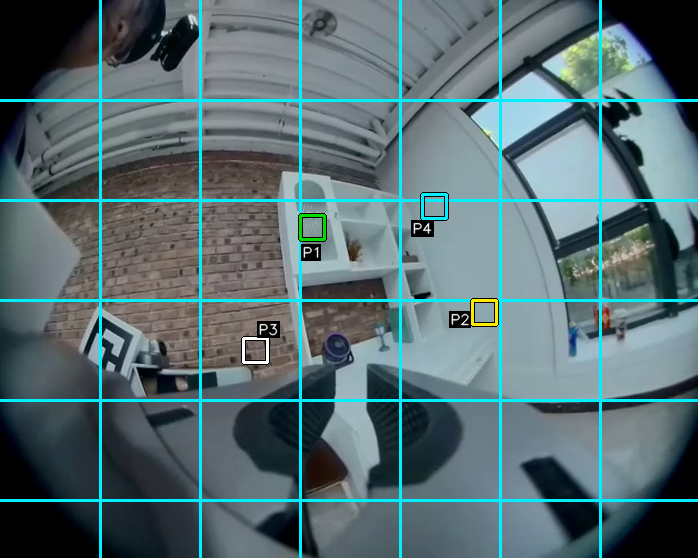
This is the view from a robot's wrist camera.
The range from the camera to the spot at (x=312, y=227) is 32.6 inches.
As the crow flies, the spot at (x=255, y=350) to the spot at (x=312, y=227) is 29.4 inches.
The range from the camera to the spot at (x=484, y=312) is 37.3 inches.
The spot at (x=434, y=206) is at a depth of 47.6 inches.
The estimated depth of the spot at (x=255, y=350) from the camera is 31.8 inches.
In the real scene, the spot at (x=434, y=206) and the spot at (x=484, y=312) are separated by 35.5 inches, point to point.
